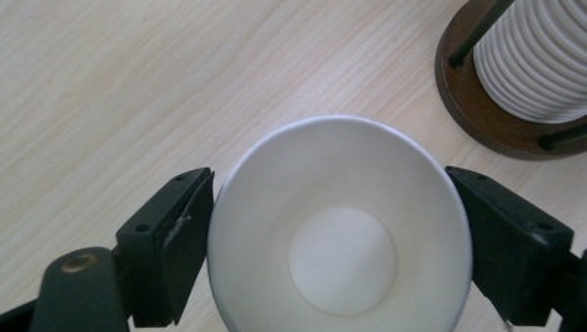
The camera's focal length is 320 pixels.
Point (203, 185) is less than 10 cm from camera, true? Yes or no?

Yes.

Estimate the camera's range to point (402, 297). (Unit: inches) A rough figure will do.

3 in.

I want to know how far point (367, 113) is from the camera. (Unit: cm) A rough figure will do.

19 cm.

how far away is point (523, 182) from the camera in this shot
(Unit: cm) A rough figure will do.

18 cm.

